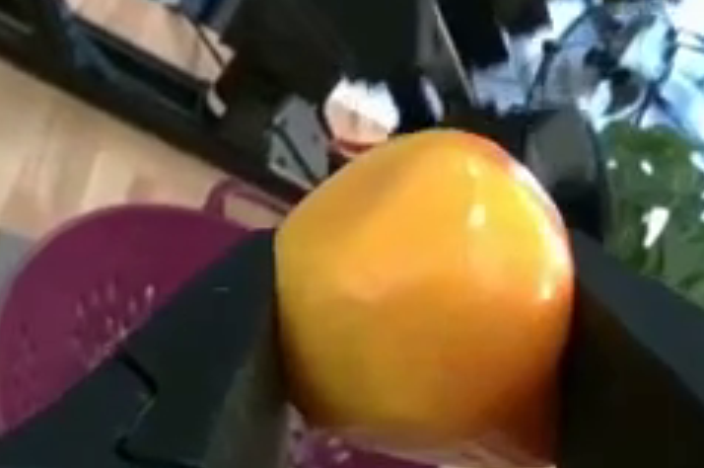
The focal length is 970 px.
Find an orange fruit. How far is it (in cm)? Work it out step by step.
Pixel: (427, 294)
Edges: (425, 131), (425, 460)
Apparent size = 460 - 131 = 329 px
Real size: about 3.2 cm
Depth = focal length * real size / apparent size = 970 * 3.2 / 329 = 9.4 cm
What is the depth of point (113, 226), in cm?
31.8
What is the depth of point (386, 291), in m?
0.086
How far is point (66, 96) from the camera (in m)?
0.689
